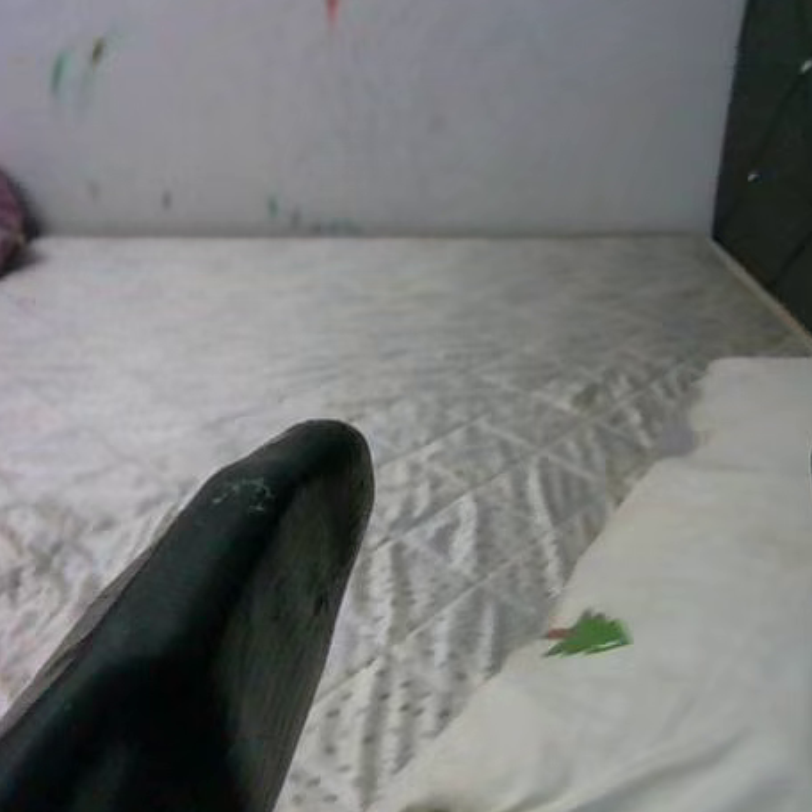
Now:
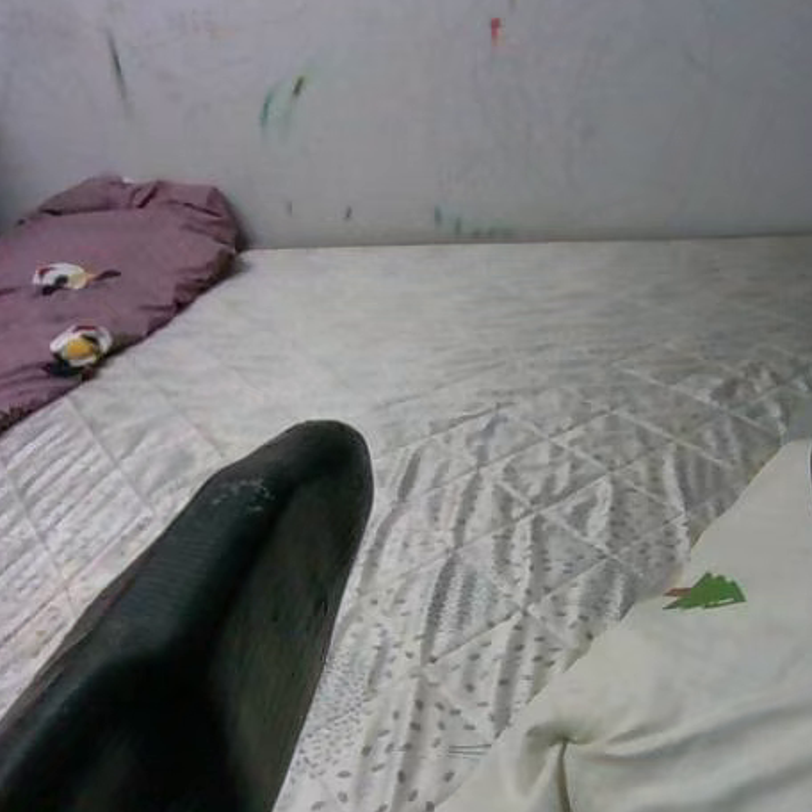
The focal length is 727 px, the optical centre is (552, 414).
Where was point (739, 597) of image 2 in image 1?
[625, 639]
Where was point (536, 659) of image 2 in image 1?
[404, 709]
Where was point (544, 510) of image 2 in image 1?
[403, 535]
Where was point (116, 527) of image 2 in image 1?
out of view
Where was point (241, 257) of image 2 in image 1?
[31, 247]
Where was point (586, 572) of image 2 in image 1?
[453, 603]
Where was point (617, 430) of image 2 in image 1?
[477, 443]
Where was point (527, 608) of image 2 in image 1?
[391, 649]
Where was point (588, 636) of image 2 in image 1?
[459, 677]
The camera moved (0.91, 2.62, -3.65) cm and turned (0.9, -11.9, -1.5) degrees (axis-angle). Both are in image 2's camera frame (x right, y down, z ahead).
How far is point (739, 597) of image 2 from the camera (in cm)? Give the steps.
Same point in image 1: (625, 639)
Lens distortion: small
Without the rotation = (625, 639) rotated by (-0.9, 11.9, 1.5) degrees = (777, 666)
Parallax in y = 666 - 597 = 69 px
Pixels from centre = 666 - 414 = 252 px
Depth = (focal length × move down - pixels from centre × move ahead) / parallax = (727 × 2.62 - 252 × (-3.65)) / 69 = (1904.74 - (-919.8)) / 69 = 2824.54 / 69 = 40.9 cm
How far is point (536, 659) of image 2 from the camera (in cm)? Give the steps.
Same point in image 1: (404, 709)
Lens distortion: small
Without the rotation = (404, 709) rotated by (-0.9, 11.9, 1.5) degrees = (549, 714)
Parallax in y = 714 - 659 = 55 px
Pixels from centre = 714 - 414 = 300 px
Depth = (focal length × move down - pixels from centre × move ahead) / parallax = (727 × 2.62 - 300 × (-3.65)) / 55 = (1904.74 - (-1095)) / 55 = 2999.74 / 55 = 54.5 cm
